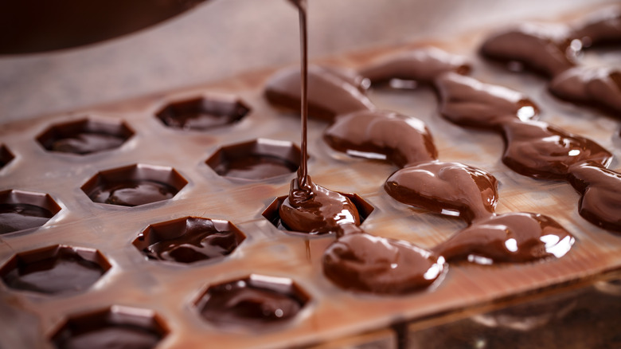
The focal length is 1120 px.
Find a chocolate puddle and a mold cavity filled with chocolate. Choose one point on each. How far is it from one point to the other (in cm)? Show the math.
Chocolate puddle: pixel (132, 193), depth: about 32.5 cm
Mold cavity filled with chocolate: pixel (251, 302), depth: about 27.7 cm
Difference across the image: about 4.6 cm
Depth difference = 32.5 - 27.7 = 4.8 cm
Total distance = sqrt(difference across the image^2 + depth difference^2) = sqrt(4.6^2 + 4.8^2) = 6.6 cm
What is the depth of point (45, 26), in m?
0.282
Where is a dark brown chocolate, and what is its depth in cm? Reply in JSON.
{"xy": [508, 240], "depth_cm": 29.0}
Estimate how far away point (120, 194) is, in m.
0.325
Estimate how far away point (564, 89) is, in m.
0.369
